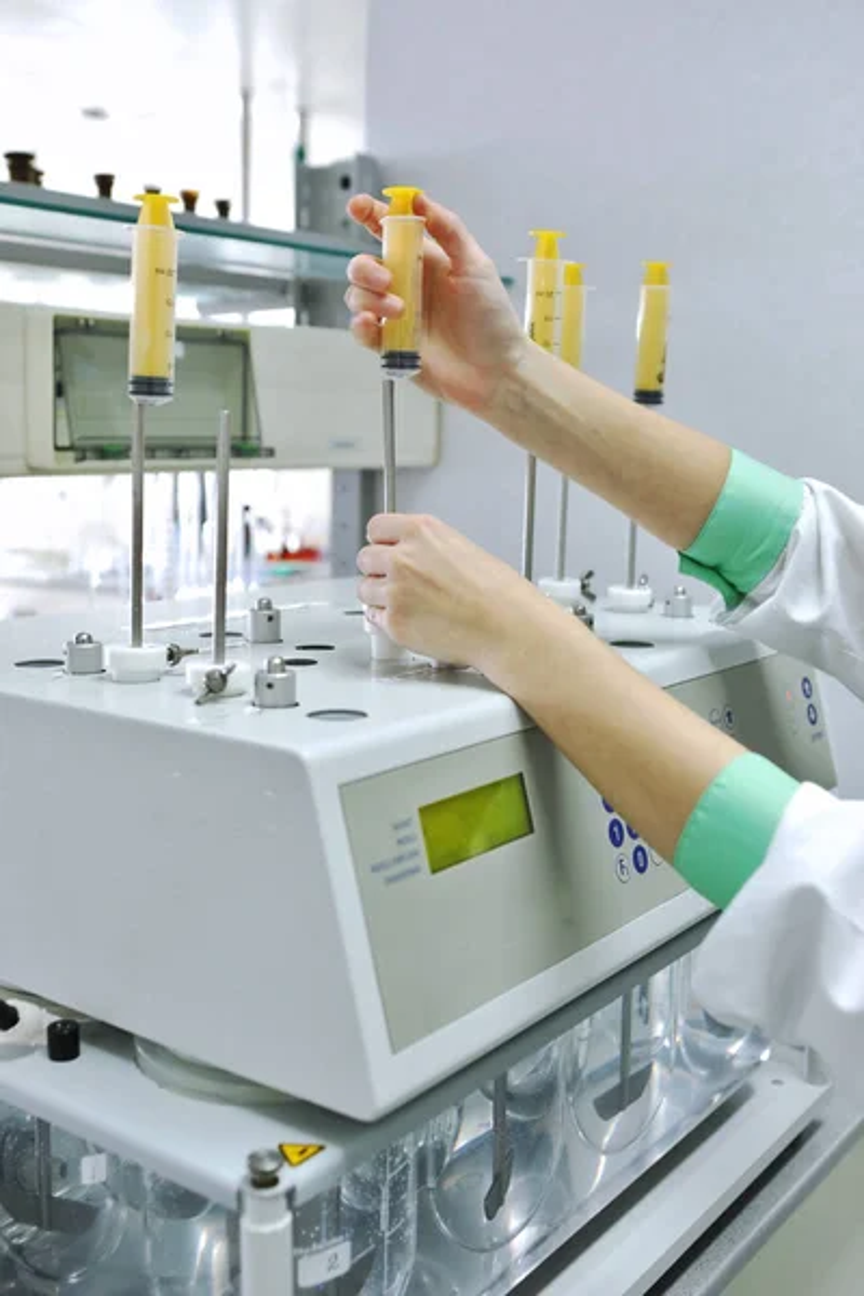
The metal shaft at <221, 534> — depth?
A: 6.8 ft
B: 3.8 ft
B

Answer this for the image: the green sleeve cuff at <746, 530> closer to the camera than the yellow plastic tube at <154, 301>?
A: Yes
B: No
B

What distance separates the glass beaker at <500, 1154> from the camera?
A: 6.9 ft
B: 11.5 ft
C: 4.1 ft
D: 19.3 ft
C

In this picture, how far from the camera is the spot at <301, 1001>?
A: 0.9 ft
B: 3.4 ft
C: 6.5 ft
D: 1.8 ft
B

